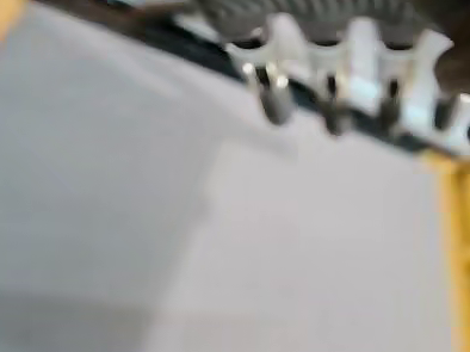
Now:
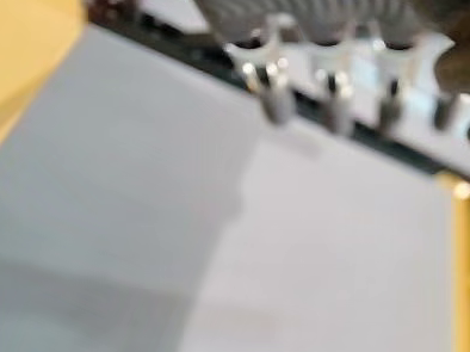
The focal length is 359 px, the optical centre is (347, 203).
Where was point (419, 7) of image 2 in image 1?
on the gripper
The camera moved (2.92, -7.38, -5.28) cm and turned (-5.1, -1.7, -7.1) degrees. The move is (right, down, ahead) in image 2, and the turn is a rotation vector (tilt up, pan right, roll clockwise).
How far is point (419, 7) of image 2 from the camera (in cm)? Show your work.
Match in image 1: it moves with the camera, so can't triangulate
Depth ≈ 6.8 cm
